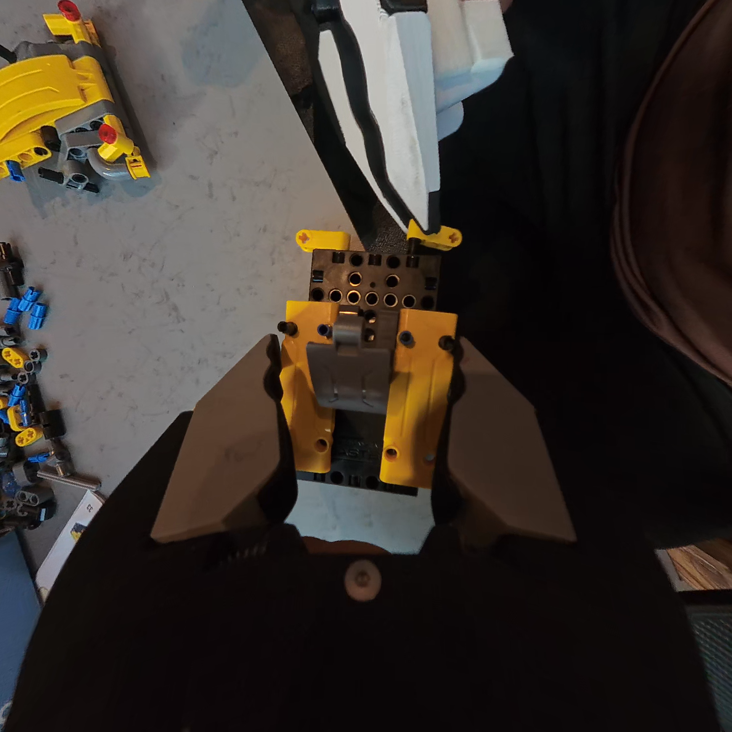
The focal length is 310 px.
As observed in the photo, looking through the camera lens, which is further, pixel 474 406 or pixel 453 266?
pixel 453 266

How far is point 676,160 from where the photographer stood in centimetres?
19.7

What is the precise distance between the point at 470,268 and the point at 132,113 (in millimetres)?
271

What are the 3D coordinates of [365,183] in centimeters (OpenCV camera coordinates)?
(-0.1, -10.3, 17.4)

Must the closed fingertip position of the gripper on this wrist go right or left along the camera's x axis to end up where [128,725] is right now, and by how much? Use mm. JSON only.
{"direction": "left", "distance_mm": 28}

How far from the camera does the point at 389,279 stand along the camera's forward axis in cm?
13.4

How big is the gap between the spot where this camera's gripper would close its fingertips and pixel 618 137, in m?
0.26

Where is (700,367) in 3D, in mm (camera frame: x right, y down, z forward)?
(244, 1, 224)

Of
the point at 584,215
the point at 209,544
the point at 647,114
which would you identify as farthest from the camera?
the point at 584,215

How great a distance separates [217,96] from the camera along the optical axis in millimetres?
162

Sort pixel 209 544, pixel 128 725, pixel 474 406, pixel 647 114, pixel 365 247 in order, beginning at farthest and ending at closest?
1. pixel 647 114
2. pixel 365 247
3. pixel 474 406
4. pixel 209 544
5. pixel 128 725

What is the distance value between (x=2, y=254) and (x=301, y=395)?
20.4cm

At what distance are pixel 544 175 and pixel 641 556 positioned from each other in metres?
0.31

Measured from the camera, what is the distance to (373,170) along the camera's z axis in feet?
0.44

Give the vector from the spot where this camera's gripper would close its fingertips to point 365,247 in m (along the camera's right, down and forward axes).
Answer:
(0.000, -0.050, 0.016)

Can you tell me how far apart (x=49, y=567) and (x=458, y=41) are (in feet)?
1.11

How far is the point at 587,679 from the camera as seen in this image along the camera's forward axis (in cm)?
4.0

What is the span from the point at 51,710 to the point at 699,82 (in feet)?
1.18

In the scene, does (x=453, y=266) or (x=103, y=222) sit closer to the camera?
(x=103, y=222)

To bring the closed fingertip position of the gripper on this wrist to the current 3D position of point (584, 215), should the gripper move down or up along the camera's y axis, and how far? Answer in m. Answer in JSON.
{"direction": "up", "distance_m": 0.112}

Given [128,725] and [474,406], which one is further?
[474,406]

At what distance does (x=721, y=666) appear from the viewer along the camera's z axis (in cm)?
16.5

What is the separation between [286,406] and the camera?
0.13 metres

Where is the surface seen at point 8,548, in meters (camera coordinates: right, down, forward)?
(-0.213, 0.108, 0.183)

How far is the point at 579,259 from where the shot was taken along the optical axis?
272 mm

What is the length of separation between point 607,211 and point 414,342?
23.9 cm

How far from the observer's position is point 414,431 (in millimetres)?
125
